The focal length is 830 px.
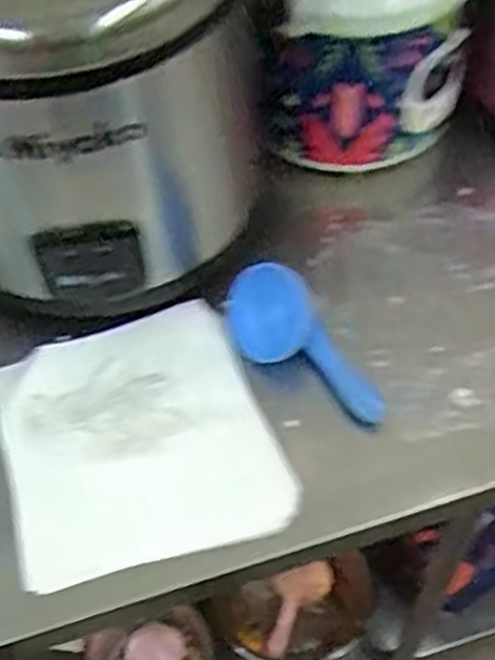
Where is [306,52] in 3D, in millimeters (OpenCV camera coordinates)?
(57, -260, 880)

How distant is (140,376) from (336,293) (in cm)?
23.7

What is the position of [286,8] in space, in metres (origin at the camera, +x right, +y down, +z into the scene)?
(0.035, -0.281, 0.831)

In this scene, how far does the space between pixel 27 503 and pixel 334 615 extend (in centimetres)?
66.7

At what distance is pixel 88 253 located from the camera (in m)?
0.84

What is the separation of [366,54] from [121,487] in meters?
0.50

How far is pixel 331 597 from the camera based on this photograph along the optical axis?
1.31 meters

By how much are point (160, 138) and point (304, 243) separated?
0.776 ft

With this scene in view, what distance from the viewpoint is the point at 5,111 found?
710 mm

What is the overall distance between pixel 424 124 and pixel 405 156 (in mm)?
38

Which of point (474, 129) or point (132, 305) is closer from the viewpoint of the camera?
point (132, 305)

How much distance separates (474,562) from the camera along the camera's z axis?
4.108 feet

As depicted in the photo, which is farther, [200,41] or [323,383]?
[323,383]

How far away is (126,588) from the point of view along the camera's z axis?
0.72 m

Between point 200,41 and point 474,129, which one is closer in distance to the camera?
point 200,41

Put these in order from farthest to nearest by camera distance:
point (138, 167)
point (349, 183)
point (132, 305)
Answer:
point (349, 183), point (132, 305), point (138, 167)

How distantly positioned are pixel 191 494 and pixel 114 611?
6.52 inches

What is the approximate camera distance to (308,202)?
974 mm

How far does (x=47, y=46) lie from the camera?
692 millimetres

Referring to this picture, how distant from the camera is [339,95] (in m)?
0.92

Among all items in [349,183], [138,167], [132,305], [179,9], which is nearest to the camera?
[179,9]

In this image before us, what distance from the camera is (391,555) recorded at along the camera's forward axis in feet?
4.16

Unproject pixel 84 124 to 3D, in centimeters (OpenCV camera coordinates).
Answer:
(-13.3, -16.1, 72.8)
